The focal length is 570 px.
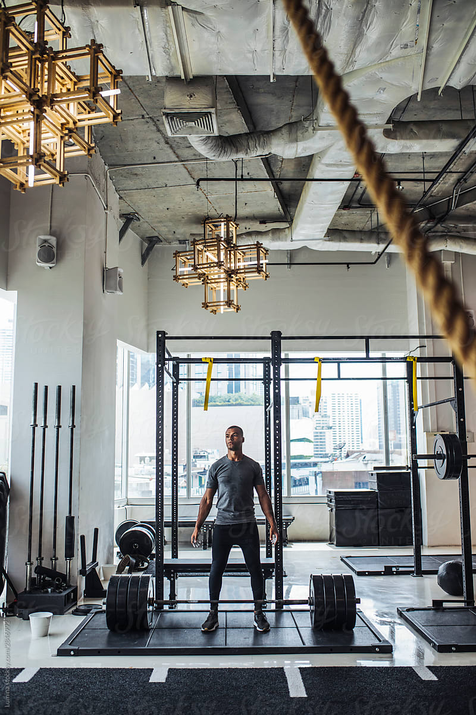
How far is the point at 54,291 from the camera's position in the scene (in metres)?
5.97

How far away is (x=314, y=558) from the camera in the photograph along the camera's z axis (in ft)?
25.5

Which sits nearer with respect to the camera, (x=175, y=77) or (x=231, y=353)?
(x=175, y=77)

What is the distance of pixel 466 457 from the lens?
535 cm

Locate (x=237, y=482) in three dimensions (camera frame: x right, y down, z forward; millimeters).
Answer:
(-2, 1045, 4754)

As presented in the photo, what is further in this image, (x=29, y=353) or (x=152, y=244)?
(x=152, y=244)

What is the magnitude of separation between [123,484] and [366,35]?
7612 mm

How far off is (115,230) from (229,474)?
4.13m

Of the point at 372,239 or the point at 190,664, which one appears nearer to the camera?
the point at 190,664

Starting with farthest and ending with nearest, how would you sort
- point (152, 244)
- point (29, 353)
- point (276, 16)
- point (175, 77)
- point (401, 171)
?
point (152, 244), point (401, 171), point (29, 353), point (175, 77), point (276, 16)

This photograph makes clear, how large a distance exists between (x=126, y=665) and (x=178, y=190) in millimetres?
5693

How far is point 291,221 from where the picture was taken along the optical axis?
852 centimetres

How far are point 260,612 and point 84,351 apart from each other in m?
3.09

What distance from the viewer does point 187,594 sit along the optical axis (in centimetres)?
606

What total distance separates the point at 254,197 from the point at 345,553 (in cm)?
515

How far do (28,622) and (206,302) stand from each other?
3.63m

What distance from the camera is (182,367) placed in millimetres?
10438

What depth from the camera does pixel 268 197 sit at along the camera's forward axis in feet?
25.4

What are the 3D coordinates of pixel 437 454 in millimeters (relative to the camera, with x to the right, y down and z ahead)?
(1965, 955, 5602)

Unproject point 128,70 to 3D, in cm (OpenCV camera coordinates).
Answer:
(-78, -204, 403)

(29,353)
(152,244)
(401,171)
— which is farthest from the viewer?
(152,244)

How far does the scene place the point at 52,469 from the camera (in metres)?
5.75

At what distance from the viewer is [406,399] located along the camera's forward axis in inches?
378
